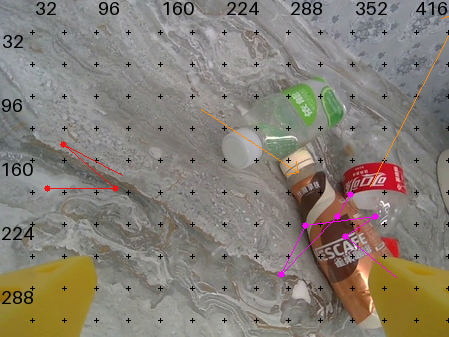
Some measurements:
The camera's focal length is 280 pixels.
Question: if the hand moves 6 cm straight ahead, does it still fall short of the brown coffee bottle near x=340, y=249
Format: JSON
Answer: {"estimate": true}

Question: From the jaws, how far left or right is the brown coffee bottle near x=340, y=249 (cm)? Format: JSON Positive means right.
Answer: {"right_cm": 9.3}

